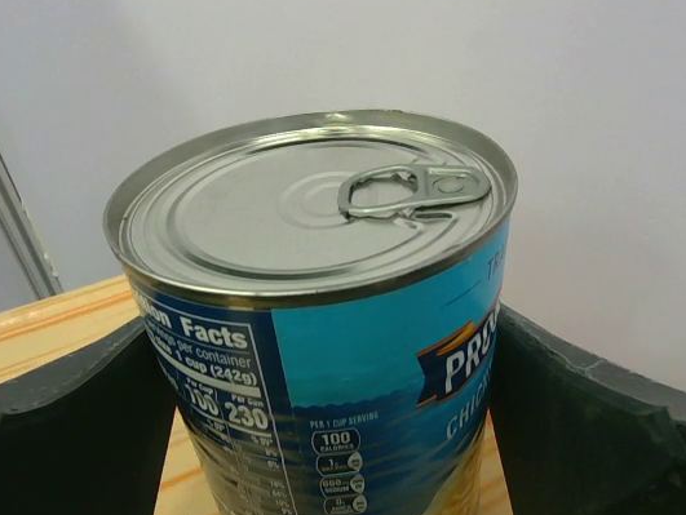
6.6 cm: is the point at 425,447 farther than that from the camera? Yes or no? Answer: yes
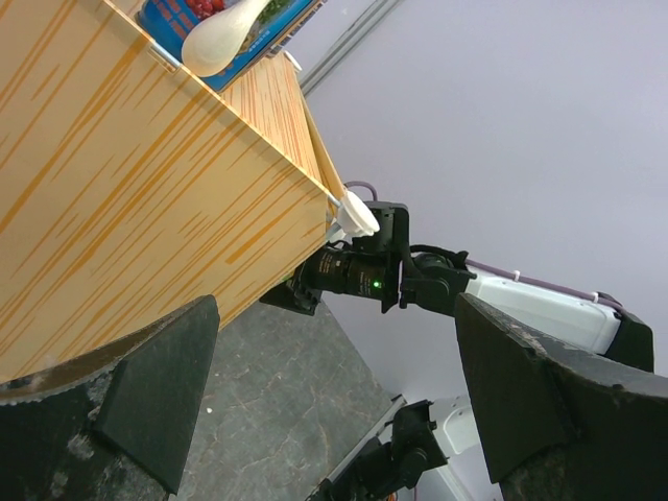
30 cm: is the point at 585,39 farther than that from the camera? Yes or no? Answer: yes
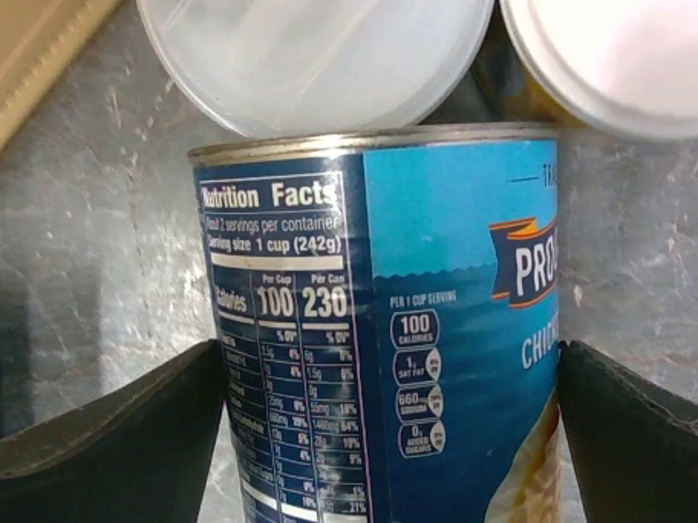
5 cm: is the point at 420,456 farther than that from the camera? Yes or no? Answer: yes
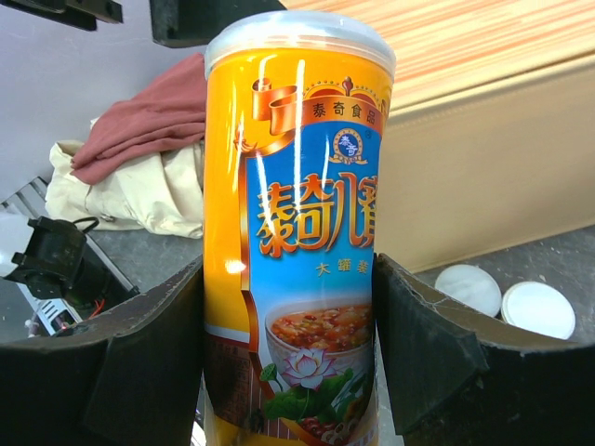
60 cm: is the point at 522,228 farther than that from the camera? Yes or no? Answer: no
